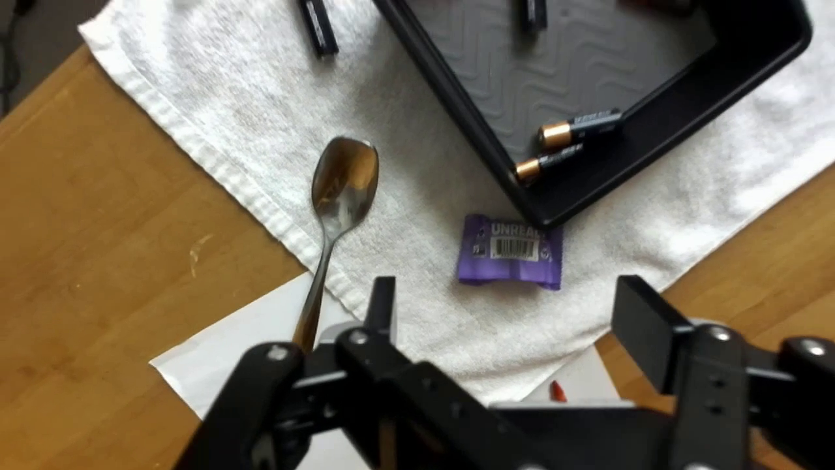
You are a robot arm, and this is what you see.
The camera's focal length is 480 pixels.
Which way do you tap the battery at x=319, y=25, right or left in this view, to open the gap between it and the small wrapped packet at x=511, y=264?
A. right
B. left

B

A lid slides in horizontally and hides the small wrapped packet at x=511, y=264 only after hiding the battery at x=319, y=25. From which side of the image does it enter: right or left?
A. left
B. right

A

Looking from the bottom of the picture upward, is the battery at x=319, y=25 seen earlier than the small wrapped packet at x=511, y=264?
A. no
B. yes

A

